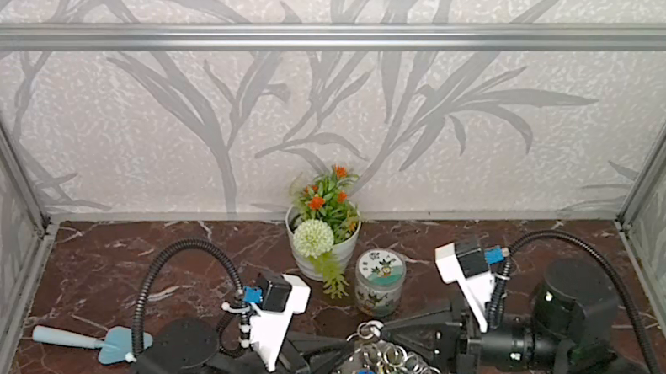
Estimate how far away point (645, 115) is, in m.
1.12
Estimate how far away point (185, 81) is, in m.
1.05
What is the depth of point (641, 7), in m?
0.96
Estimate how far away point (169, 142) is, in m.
1.15
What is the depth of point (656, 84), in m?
1.07
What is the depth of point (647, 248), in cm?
124.6
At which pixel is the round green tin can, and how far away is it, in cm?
(380, 271), 104.0 cm
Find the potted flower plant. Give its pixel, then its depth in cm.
(322, 220), 102.6 cm
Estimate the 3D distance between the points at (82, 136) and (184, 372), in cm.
75.5
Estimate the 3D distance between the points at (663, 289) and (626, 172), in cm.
23.7
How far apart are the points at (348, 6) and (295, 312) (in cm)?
57.7
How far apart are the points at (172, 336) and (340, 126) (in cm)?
68.7
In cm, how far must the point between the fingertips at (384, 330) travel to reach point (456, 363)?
9.1
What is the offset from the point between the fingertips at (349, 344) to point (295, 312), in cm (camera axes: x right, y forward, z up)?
-5.8, -7.4, 4.0
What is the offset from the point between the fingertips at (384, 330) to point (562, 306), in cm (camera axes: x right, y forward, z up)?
15.5, -10.2, 3.3
